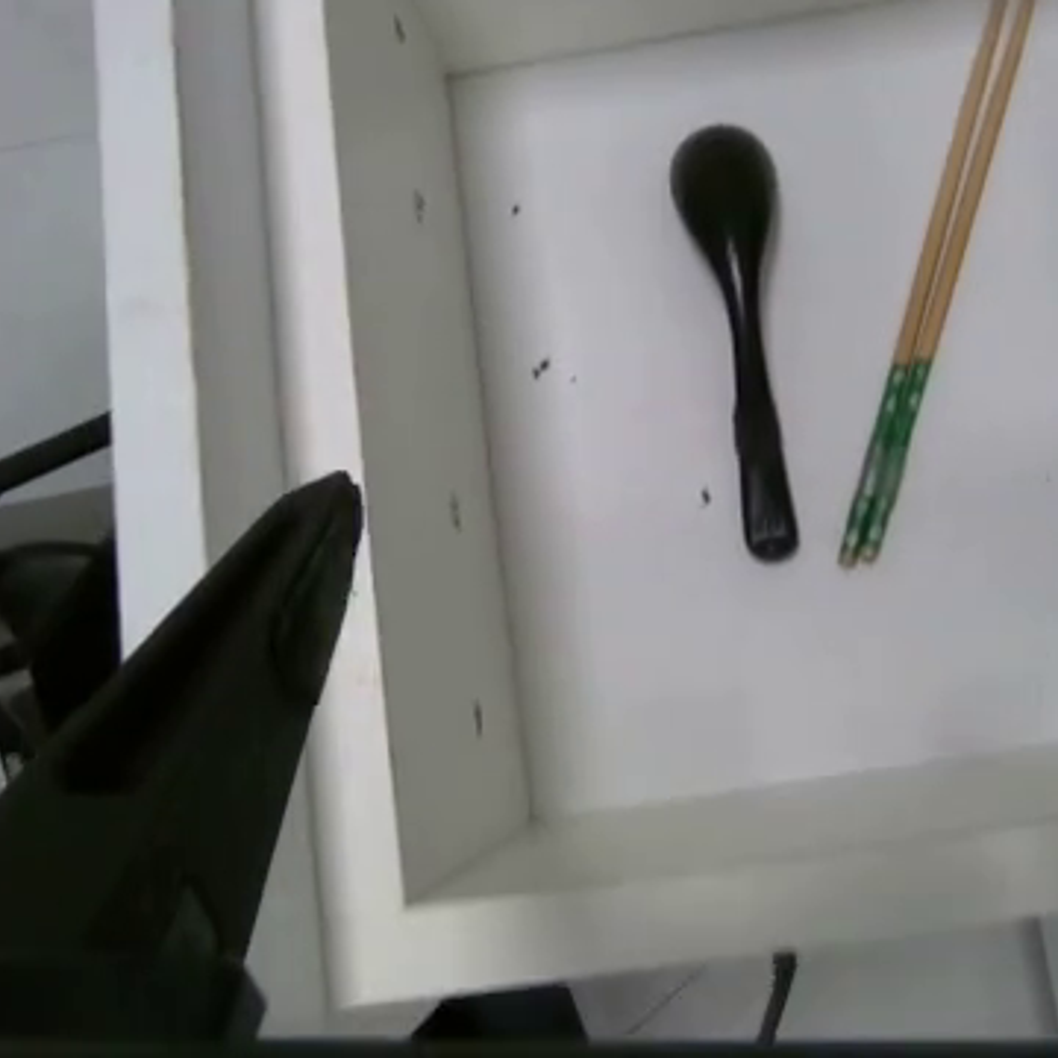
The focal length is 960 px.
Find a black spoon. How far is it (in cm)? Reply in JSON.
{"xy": [724, 166], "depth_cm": 34.8}
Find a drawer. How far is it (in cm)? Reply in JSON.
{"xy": [680, 753], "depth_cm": 33.9}
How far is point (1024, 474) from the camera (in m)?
0.342
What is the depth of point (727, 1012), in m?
0.445
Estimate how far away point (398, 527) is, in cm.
22.9
